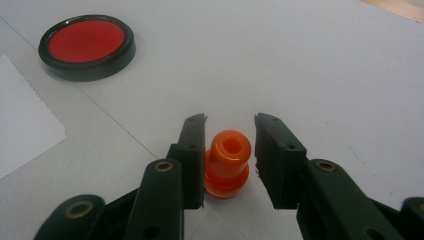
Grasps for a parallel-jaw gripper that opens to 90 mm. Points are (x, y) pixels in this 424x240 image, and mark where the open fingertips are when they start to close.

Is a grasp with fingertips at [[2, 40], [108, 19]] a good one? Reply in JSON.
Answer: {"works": false, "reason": "slips"}

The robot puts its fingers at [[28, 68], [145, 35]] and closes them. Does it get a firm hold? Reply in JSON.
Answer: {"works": true}

